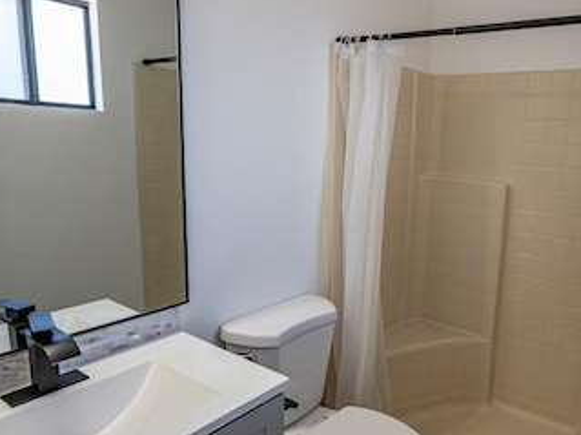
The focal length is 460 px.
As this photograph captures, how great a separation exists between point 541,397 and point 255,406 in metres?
1.77

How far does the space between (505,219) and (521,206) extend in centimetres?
10

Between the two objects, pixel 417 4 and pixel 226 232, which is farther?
pixel 417 4

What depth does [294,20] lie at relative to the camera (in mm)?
1698

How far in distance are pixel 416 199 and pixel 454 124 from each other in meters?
0.45

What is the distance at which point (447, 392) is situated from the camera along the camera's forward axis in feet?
7.66

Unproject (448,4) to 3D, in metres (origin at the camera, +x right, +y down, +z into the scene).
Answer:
(0.84, -1.11, 2.33)

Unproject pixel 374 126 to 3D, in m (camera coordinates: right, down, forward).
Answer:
(0.33, -0.35, 1.76)

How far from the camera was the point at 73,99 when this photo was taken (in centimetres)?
132

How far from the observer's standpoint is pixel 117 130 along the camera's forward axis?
54.5 inches

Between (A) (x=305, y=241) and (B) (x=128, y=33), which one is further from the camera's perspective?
(A) (x=305, y=241)

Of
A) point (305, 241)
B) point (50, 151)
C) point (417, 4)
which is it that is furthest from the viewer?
point (417, 4)

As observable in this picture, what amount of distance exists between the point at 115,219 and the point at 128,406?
1.64 ft

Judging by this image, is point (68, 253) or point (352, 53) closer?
point (68, 253)

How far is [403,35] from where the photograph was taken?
1.68m

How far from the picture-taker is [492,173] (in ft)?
7.34

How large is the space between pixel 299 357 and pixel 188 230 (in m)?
0.58

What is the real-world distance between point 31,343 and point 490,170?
6.55ft

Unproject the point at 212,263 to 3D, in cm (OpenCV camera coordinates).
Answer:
(-23, 15, 158)

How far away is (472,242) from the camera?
7.59 ft

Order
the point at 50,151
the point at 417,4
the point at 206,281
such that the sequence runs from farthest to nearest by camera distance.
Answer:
the point at 417,4, the point at 206,281, the point at 50,151

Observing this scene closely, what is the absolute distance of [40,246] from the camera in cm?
129

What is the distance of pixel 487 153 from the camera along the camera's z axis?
225 centimetres
